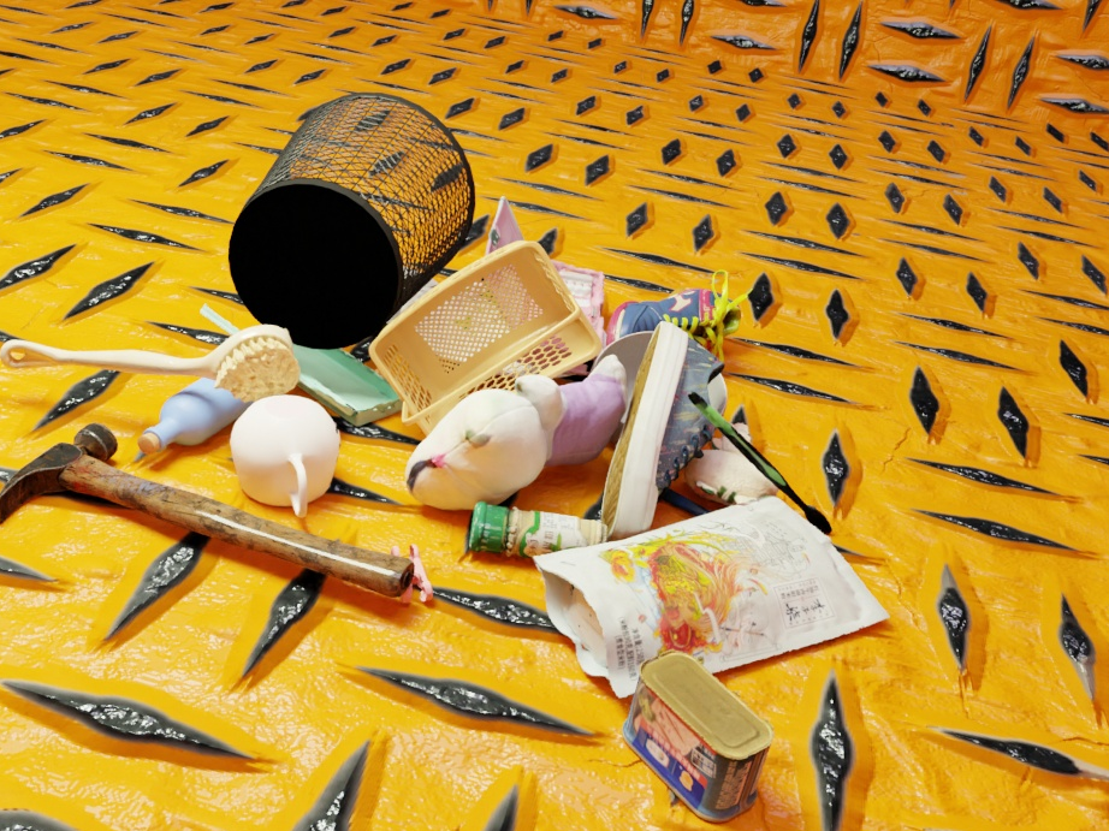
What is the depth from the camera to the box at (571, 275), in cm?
120.3
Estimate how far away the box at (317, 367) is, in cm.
107.9
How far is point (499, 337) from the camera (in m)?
0.94
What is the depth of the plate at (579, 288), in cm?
121.1
